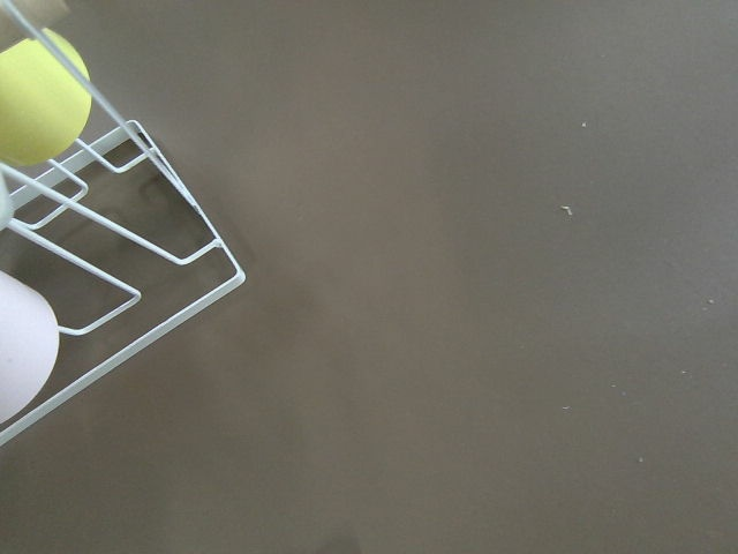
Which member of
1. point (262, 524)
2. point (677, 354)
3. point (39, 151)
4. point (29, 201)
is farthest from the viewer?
point (29, 201)

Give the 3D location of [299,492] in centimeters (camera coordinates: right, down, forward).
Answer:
(-4.0, 12.0, 30.4)

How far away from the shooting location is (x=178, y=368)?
0.323m

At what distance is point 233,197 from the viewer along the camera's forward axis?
0.351 m

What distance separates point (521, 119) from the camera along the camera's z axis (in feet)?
1.193

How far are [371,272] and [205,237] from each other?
10.9 centimetres

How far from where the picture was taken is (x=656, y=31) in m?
0.380

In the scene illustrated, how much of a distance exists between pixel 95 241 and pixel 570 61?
34.3 centimetres

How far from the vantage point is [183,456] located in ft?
1.016

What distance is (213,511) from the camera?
0.991 ft

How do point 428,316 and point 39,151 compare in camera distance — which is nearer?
point 39,151

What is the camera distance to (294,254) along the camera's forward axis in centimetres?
34.1

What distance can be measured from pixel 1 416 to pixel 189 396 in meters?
0.104

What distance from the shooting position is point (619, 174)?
35.2cm

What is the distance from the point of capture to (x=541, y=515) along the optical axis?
0.300m

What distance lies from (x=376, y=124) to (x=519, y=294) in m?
0.148

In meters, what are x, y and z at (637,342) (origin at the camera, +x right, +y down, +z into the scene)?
(0.162, 0.038, 0.324)

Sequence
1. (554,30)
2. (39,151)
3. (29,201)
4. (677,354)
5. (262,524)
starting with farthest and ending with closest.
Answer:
(554,30) → (29,201) → (677,354) → (262,524) → (39,151)

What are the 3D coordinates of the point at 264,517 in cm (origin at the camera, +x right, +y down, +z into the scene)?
(-5.9, 13.3, 30.1)

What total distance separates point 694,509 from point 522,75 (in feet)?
0.953

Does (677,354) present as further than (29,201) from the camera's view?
No

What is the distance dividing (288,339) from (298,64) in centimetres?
19.5

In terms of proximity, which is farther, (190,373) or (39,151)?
(190,373)
